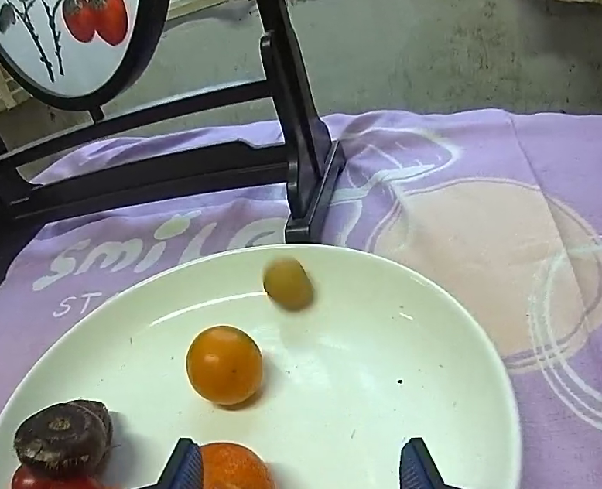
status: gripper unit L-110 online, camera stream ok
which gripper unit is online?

Unit L-110.

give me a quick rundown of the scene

A white plate with round orange items, a small olive-green one, a dark brown one and something red sits on a purple printed cloth. Behind it is a black stand holding a round panel with a red fruit picture, against a grey wall. The gripper's two fingertips show at the bottom edge.

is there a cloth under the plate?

Yes, the plate is sitting on a purple printed cloth.

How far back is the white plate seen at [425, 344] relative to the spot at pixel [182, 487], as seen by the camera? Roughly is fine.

12 cm

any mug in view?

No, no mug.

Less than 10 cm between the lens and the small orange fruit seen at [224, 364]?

no

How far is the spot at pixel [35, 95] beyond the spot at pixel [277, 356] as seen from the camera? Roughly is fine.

15 cm

